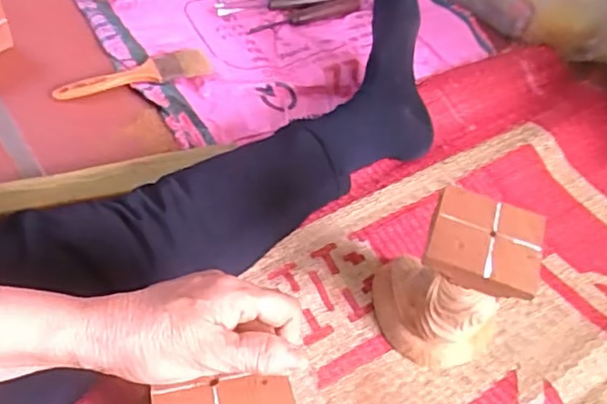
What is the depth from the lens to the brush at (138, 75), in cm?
72.4
